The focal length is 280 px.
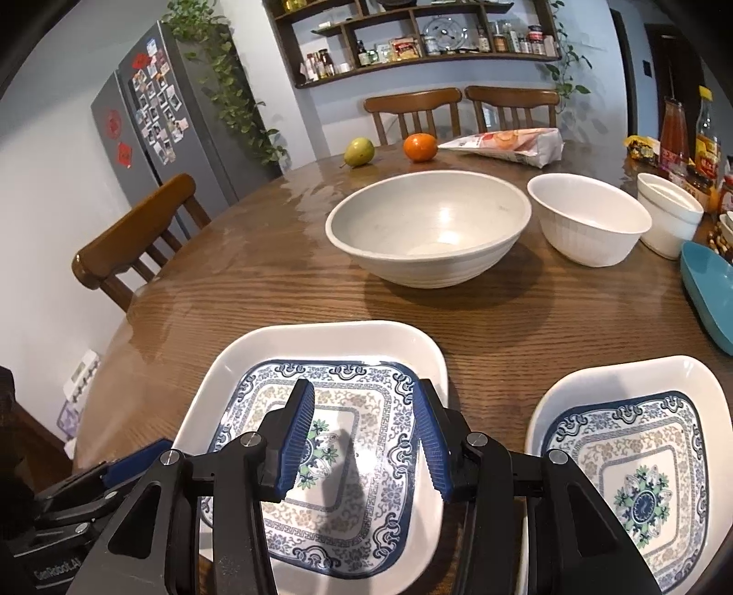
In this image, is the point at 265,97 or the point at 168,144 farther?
the point at 265,97

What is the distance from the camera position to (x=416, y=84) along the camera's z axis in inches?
40.31

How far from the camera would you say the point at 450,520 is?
0.306ft

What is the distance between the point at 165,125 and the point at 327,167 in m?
1.020

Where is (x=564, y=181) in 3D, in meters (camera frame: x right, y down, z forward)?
(0.192, -0.127, 0.198)

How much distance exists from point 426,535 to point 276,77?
1.617 m

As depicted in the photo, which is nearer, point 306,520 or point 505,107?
point 306,520

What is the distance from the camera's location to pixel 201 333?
23.6 cm

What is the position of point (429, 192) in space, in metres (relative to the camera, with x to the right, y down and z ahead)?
(0.056, -0.105, 0.225)

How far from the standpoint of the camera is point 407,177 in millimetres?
226

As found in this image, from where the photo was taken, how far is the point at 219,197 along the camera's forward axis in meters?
1.110

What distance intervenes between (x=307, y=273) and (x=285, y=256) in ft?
0.190

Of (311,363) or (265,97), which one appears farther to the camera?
(265,97)

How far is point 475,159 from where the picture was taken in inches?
16.29

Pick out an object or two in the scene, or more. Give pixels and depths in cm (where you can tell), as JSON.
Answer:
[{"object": "teal dish", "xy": [708, 293]}, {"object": "pear", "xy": [358, 152], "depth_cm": 47.8}, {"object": "small white bowl", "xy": [667, 213]}, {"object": "large bowl", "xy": [426, 229], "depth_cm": 22.9}, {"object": "snack packet", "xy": [513, 144], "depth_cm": 33.4}, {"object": "medium white bowl", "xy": [591, 224], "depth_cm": 13.5}]

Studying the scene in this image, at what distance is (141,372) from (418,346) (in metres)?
0.269

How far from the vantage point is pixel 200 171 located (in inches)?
39.99

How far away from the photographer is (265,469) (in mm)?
69
